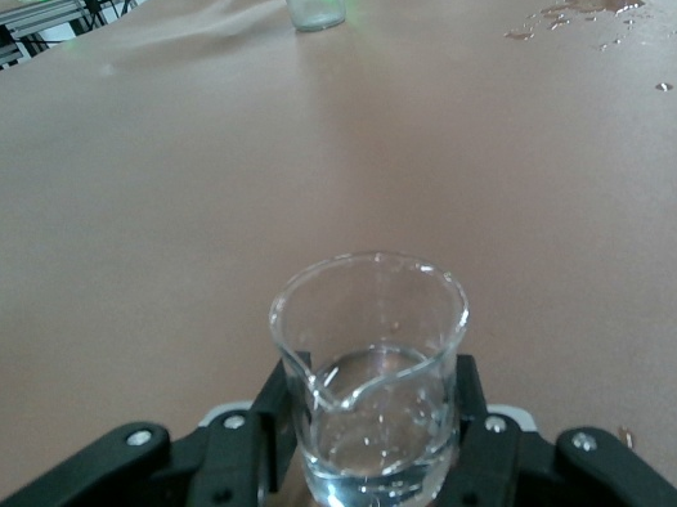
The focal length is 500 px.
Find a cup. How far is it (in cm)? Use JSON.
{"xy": [366, 326], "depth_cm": 17.5}
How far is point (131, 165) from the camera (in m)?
0.380
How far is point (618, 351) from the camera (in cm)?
18.5
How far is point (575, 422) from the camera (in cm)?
16.5
